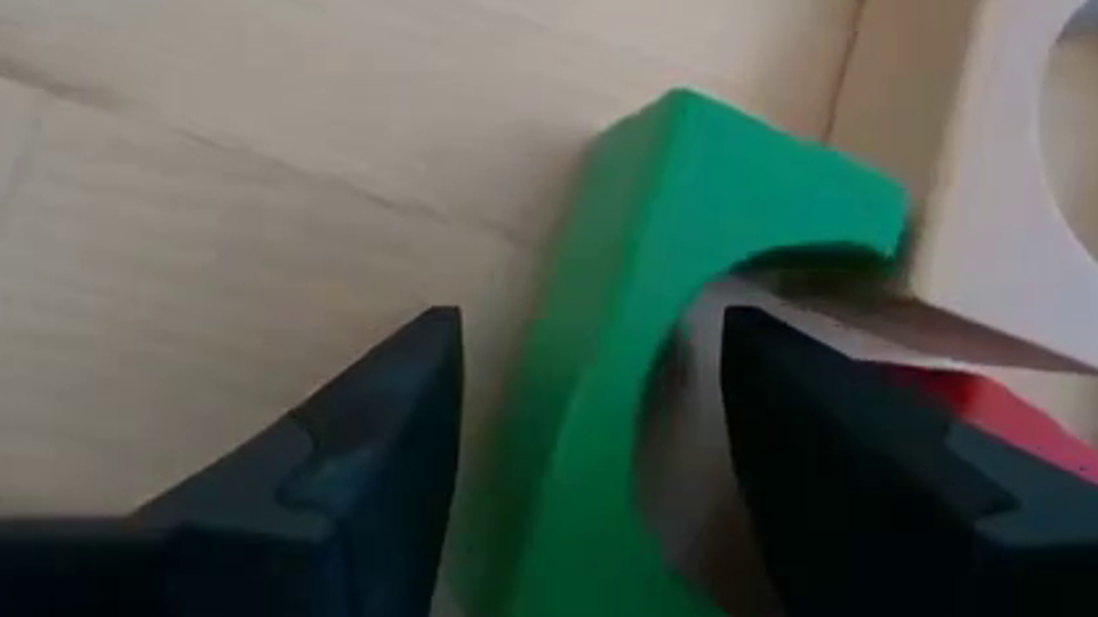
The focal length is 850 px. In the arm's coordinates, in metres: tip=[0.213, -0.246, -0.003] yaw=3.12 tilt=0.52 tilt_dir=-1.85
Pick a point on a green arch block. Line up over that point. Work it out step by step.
Green arch block: pixel (623, 390)
Spot straight below the gripper: (595, 349)
Offset right in the picture ≈ -0.001 m
Offset up in the picture ≈ -0.004 m
Picture right, in the arm's axes = (cos(yaw), sin(yaw)) = (cos(3.12), sin(3.12)) = (-1.000, 0.022)
Picture up, in the arm's axes = (-sin(yaw), cos(yaw)) = (-0.022, -1.000)
Move = offset right × picture right + offset up × picture up = -0.001 × (-1.000, 0.022) + (-0.004) × (-0.022, -1.000) = (0.001, 0.004) m
New position = tip + move = (0.213, -0.246) + (0.001, 0.004) = (0.214, -0.242) m
Length of the move = √(0.001² + 0.004²) = 0.004 m
Already lined up (within 0.02 m)? 0.004 < 0.02, so yes
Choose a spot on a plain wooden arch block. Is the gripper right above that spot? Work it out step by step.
Plain wooden arch block: pixel (999, 79)
Spot straight below the gripper: (595, 349)
Offset right in the picture ≈ 0.049 m
Offset up in the picture ≈ 0.034 m
Picture right, in the arm's axes = (cos(yaw), sin(yaw)) = (cos(3.12), sin(3.12)) = (-1.000, 0.022)
Picture up, in the arm's axes = (-sin(yaw), cos(yaw)) = (-0.022, -1.000)
Move = offset right × picture right + offset up × picture up = 0.049 × (-1.000, 0.022) + 0.034 × (-0.022, -1.000) = (-0.050, -0.033) m
New position = tip + move = (0.213, -0.246) + (-0.050, -0.033) = (0.163, -0.279) m
Length of the move = √((-0.050)² + (-0.033)²) = 0.060 m
Lined up (within 0.02 m)? 0.060 ≥ 0.02, so no
